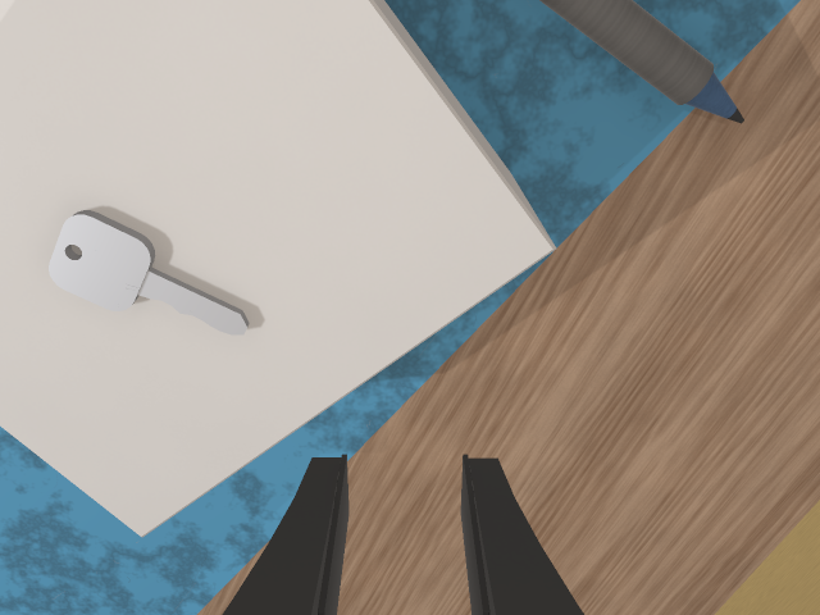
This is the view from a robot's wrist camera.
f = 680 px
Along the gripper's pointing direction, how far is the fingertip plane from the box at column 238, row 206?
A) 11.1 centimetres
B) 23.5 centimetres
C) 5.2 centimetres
C) 5.2 centimetres
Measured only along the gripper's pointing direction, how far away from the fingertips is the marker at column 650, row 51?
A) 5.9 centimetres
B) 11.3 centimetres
B) 11.3 centimetres
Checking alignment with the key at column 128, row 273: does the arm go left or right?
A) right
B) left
B) left
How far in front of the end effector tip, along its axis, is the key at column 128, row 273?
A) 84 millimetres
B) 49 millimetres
B) 49 millimetres
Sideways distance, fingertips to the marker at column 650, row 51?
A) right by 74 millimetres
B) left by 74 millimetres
A) right by 74 millimetres
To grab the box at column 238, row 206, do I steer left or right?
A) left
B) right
A) left
